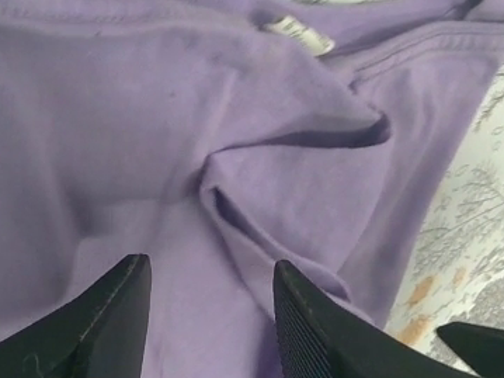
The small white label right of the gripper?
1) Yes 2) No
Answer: 1
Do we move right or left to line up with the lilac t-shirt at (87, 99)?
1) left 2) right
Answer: 1
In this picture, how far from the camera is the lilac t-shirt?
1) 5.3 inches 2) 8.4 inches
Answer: 1
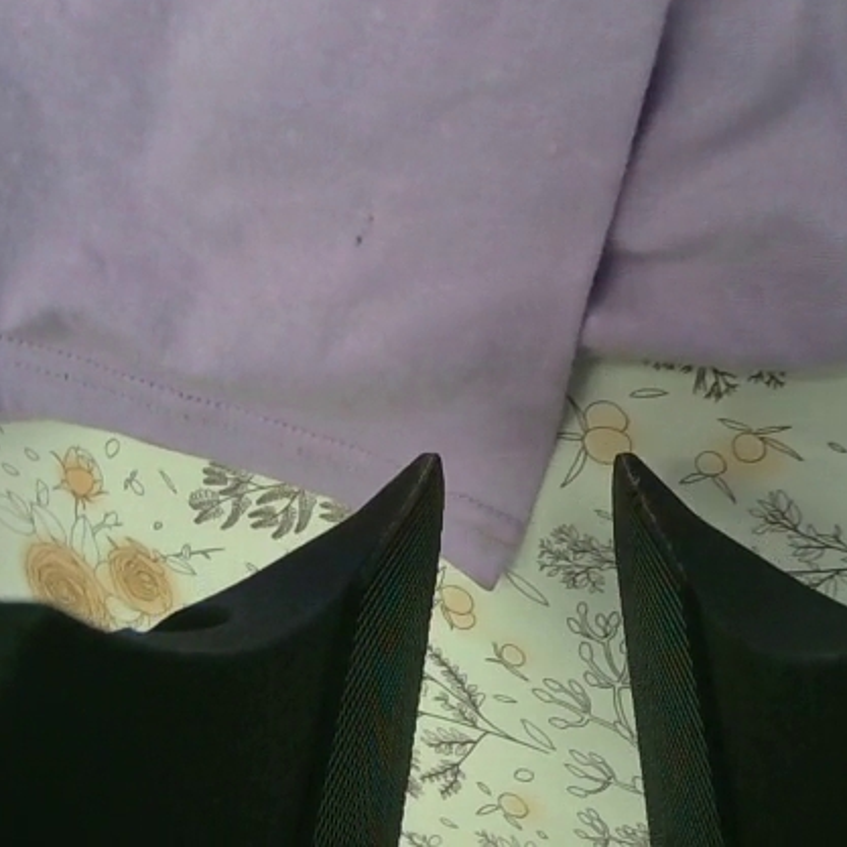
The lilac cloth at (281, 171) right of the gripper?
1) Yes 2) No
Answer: 2
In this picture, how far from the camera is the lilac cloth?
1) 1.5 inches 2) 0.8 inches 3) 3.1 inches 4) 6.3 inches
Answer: 4
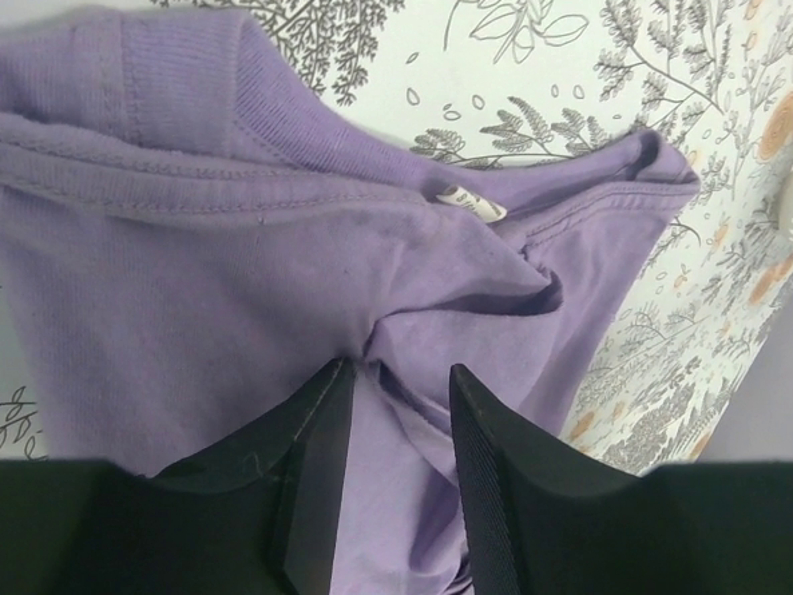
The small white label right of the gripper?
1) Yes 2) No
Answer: 1
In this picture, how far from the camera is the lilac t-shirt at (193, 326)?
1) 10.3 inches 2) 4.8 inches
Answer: 2
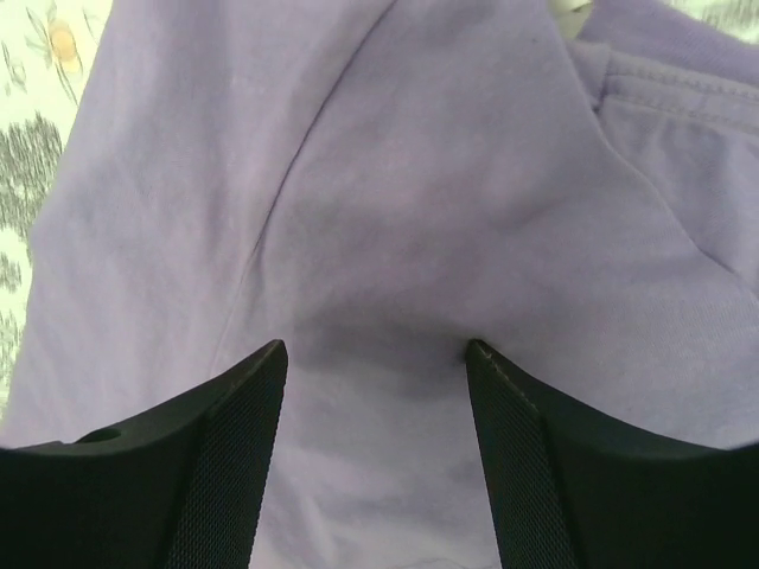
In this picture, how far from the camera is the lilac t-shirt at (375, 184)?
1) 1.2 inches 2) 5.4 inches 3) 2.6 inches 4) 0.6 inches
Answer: 2
